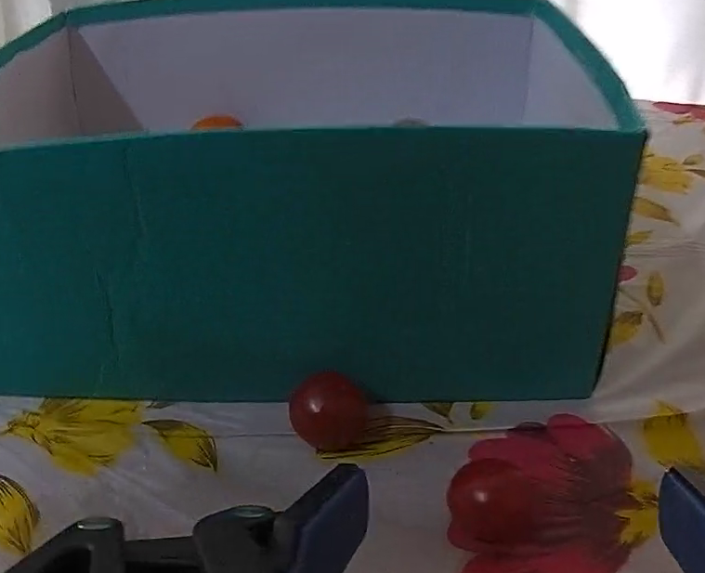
Question: Depth-wise, which is further back, pixel 308,34 or pixel 427,501?
Answer: pixel 308,34

Question: In this image, which is closer: pixel 449,103 or pixel 329,185?
Answer: pixel 329,185

Question: Compare the depth of pixel 155,57 and pixel 424,239. Which is farther?
Answer: pixel 155,57

Question: Is pixel 379,532 less than 0.095 m out from the lens? True or false?
Answer: False.

Question: Tell me how far it is between pixel 308,34 and pixel 427,501. Answer in m. A rough figure will do. Leave out the unit.
Answer: 0.27

